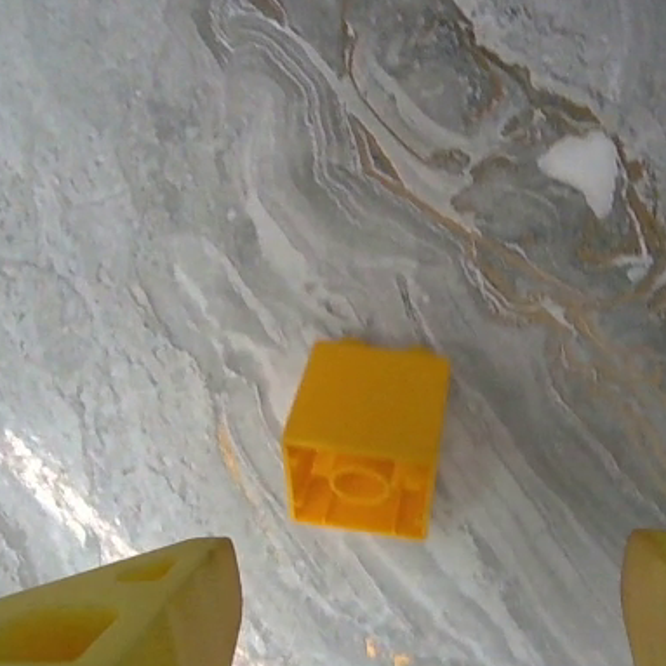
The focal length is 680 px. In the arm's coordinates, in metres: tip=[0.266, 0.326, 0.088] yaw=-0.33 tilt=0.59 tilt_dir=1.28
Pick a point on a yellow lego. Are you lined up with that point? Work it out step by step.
Yellow lego: at (366, 437)
Where the gripper would land: (438, 509)
Offset right in the picture ≈ -0.014 m
Offset up in the picture ≈ 0.016 m
Picture right, in the arm's axes = (cos(yaw), sin(yaw)) = (cos(-0.33), sin(-0.33)) = (0.946, -0.324)
Picture up, in the arm's axes = (-sin(yaw), cos(yaw)) = (0.324, 0.946)
Move = offset right × picture right + offset up × picture up = -0.014 × (0.946, -0.324) + 0.016 × (0.324, 0.946) = (-0.008, 0.020) m
Target = tip + move = (0.266, 0.326) + (-0.008, 0.020) = (0.258, 0.346) m
Length of the move = √((-0.008)² + 0.020²) = 0.022 m
Lined up (within 0.02 m)? 0.022 ≥ 0.02, so no
